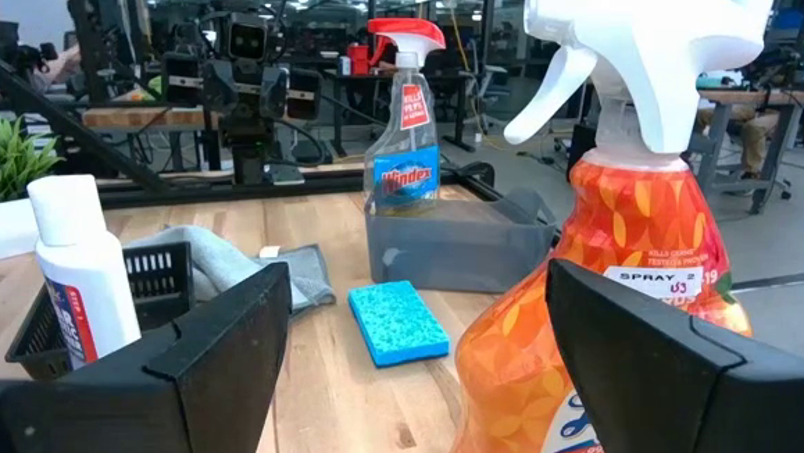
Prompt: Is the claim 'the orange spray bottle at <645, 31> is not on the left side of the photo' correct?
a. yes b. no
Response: a.

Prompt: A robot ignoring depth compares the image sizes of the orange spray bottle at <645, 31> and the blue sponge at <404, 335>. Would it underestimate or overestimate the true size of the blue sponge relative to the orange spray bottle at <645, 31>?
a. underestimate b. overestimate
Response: a.

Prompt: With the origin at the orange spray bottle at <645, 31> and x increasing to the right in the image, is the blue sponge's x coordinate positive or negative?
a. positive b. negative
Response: b.

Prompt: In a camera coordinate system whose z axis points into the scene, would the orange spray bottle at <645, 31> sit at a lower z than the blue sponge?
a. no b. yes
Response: b.

